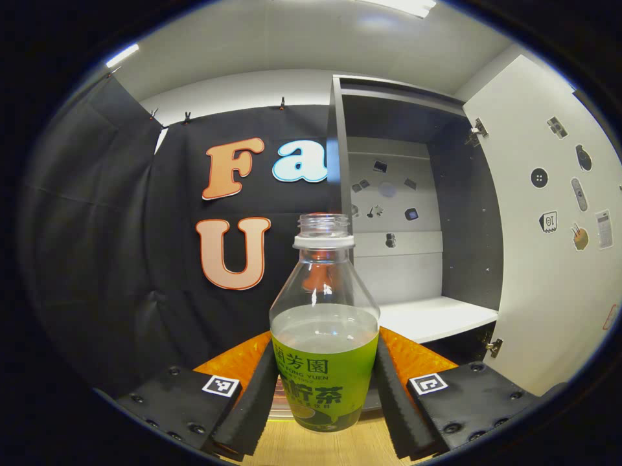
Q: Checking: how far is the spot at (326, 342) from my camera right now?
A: 8.9 cm
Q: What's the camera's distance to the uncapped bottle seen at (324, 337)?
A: 9.0 cm
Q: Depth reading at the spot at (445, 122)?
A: 42.7 cm
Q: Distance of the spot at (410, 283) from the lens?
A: 55.8 cm
